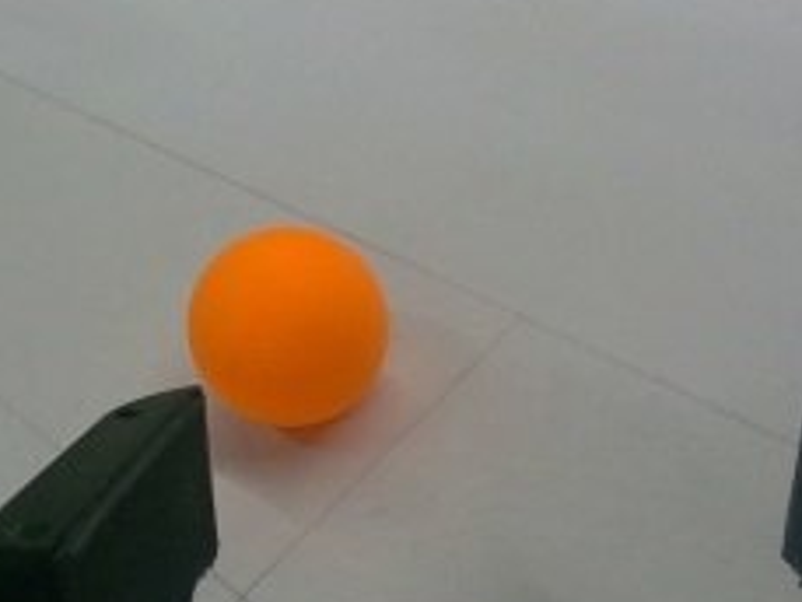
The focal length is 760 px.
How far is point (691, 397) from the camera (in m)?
0.17
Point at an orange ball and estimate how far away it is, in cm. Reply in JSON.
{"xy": [288, 313], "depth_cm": 13.8}
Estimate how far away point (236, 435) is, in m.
0.16
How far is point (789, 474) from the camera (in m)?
0.15
